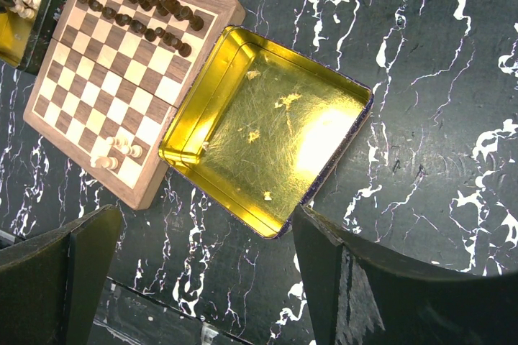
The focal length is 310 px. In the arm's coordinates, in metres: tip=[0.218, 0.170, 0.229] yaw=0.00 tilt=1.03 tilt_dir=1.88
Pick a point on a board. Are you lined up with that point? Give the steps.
Board: pixel (114, 80)
Where the gripper would land if lowered straight down: (300, 206)
Offset right in the image ≈ -0.243 m
Offset up in the image ≈ 0.174 m
Image right, in the arm's axes = (cos(yaw), sin(yaw)) = (cos(0.00), sin(0.00)) = (1.000, 0.000)
Image up, in the arm's axes = (-sin(yaw), cos(yaw)) = (0.000, 1.000)
Move = offset right × image right + offset up × image up = -0.243 × (1.000, 0.000) + 0.174 × (0.000, 1.000) = (-0.243, 0.174) m
Goal = tip + move = (0.218, 0.170) + (-0.243, 0.174) = (-0.025, 0.344) m
Distance to move = √((-0.243)² + 0.174²) = 0.299 m
Lined up (within 0.02 m)? 0.299 ≥ 0.02, so no
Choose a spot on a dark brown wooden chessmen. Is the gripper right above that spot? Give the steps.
Dark brown wooden chessmen: pixel (197, 23)
Where the gripper would land if lowered straight down: (300, 206)
Offset right in the image ≈ -0.108 m
Offset up in the image ≈ 0.219 m
Image right, in the arm's axes = (cos(yaw), sin(yaw)) = (cos(0.00), sin(0.00)) = (1.000, 0.000)
Image up, in the arm's axes = (-sin(yaw), cos(yaw)) = (0.000, 1.000)
Move = offset right × image right + offset up × image up = -0.108 × (1.000, 0.000) + 0.219 × (0.000, 1.000) = (-0.108, 0.219) m
Goal = tip + move = (0.218, 0.170) + (-0.108, 0.219) = (0.110, 0.389) m
Distance to move = √((-0.108)² + 0.219²) = 0.244 m
Lined up (within 0.02 m)? 0.244 ≥ 0.02, so no
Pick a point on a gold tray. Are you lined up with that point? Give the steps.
Gold tray: pixel (271, 116)
Where the gripper would land if lowered straight down: (300, 206)
Offset right in the image ≈ -0.029 m
Offset up in the image ≈ 0.102 m
Image right, in the arm's axes = (cos(yaw), sin(yaw)) = (cos(0.00), sin(0.00)) = (1.000, 0.000)
Image up, in the arm's axes = (-sin(yaw), cos(yaw)) = (0.000, 1.000)
Move = offset right × image right + offset up × image up = -0.029 × (1.000, 0.000) + 0.102 × (0.000, 1.000) = (-0.029, 0.102) m
Goal = tip + move = (0.218, 0.170) + (-0.029, 0.102) = (0.189, 0.272) m
Distance to move = √((-0.029)² + 0.102²) = 0.106 m
Lined up (within 0.02 m)? 0.106 ≥ 0.02, so no
